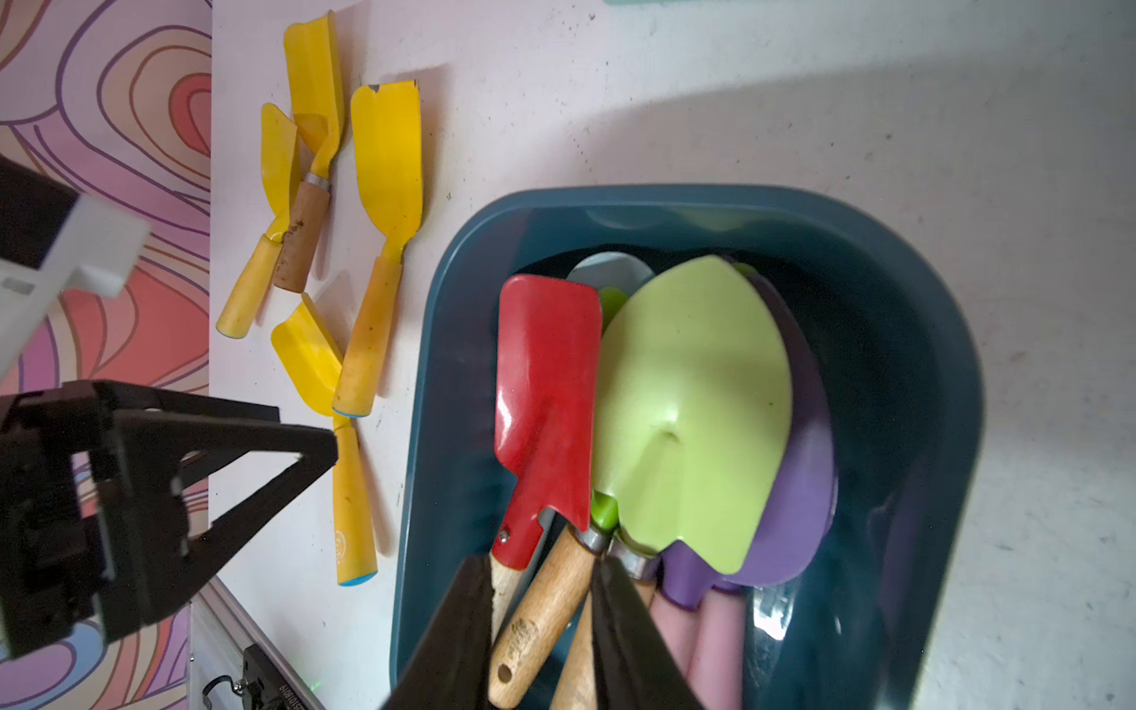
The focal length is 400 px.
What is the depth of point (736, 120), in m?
0.158
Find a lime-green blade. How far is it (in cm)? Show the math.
Pixel: (696, 386)
Endpoints: (684, 540), (704, 257)
Size in the image = sqrt((704 - 684)^2 + (540 - 257)^2) = 284 px
Physical size ≈ 9.1 cm
Depth = focal length * physical size / size in the image = 400 * 9.1 / 284 = 12.8 cm
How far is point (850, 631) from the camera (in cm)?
11.6
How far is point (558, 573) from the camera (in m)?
0.159
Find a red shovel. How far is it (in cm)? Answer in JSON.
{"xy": [550, 323], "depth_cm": 15.9}
